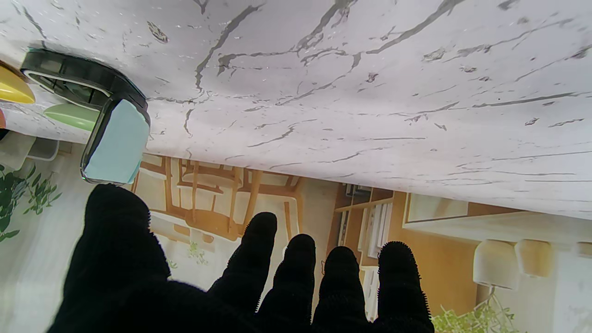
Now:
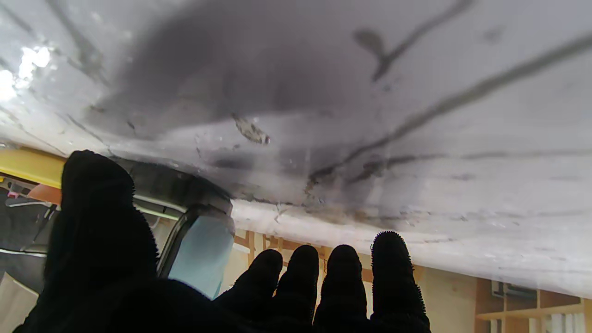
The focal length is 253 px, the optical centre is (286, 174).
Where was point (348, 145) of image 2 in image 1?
[206, 46]
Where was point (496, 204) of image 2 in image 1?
[283, 89]
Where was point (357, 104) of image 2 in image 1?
[201, 23]
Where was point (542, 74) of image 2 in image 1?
[245, 20]
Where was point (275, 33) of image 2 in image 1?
out of view
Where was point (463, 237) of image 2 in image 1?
[294, 125]
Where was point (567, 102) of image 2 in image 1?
[259, 31]
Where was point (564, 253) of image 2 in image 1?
[337, 132]
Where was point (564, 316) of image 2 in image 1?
[382, 205]
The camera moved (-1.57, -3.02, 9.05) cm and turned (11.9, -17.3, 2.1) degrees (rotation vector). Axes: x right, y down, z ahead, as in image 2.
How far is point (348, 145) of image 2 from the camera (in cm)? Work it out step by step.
In image 1: (206, 46)
Lens distortion: small
Without the rotation = (206, 46) rotated by (-11.9, 17.3, -2.1) degrees = (285, 112)
Disparity in x = 285 - 348 = -63 px
Pixels from centre = 285 - 286 = -1 px
Depth = (focal length * move right - pixels from centre * move ahead) / disparity = (253 * (-1.57) - (-1) * 9.05) / (-63) = (-397.21 - (-9.05)) / (-63) = -388.16 / (-63) = 6.2 cm
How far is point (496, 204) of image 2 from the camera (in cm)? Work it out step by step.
In image 1: (283, 89)
Lens distortion: small
Without the rotation = (283, 89) rotated by (-11.9, 17.3, -2.1) degrees = (358, 141)
Disparity in x = 358 - 496 = -138 px
Pixels from centre = 358 - 286 = 72 px
Depth = (focal length * move right - pixels from centre * move ahead) / disparity = (253 * (-1.57) - 72 * 9.05) / (-138) = (-397.21 - 651.6) / (-138) = -1048.81 / (-138) = 7.6 cm
